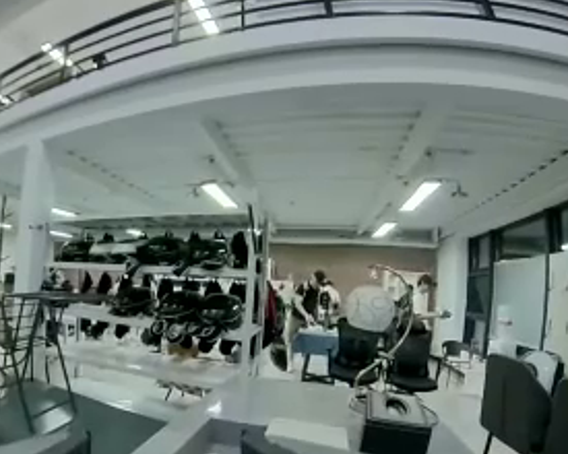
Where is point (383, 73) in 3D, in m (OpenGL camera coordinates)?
(0.659, 0.959, -2.030)

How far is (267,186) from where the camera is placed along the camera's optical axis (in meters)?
4.624

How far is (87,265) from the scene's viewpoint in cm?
209.5

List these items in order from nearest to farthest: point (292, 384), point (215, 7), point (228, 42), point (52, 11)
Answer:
point (292, 384), point (228, 42), point (215, 7), point (52, 11)

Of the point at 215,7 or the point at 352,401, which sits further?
the point at 215,7

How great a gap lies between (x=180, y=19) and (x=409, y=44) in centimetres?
180.2

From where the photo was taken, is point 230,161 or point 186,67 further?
point 230,161

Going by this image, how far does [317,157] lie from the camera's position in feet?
12.292

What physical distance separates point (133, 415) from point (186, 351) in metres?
0.801

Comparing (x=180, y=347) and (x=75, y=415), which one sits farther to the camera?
(x=180, y=347)

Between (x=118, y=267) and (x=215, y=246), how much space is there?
75.4 cm

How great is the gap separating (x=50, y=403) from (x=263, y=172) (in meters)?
3.512

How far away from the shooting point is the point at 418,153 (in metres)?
3.310

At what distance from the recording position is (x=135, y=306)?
2.125 m

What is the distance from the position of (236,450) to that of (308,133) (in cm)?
305.3

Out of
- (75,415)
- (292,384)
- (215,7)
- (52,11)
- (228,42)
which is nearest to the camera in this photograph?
(292,384)

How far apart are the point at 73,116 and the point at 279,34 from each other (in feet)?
5.852

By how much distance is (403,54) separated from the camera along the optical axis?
2039mm

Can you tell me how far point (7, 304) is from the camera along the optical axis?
4.596 feet

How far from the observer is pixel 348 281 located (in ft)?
17.100

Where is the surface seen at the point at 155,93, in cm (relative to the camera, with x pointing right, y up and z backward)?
(-88.7, 103.8, -218.0)

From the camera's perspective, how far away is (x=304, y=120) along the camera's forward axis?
2.996 meters

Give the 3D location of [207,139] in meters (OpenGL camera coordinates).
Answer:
(-0.653, 0.813, -2.807)
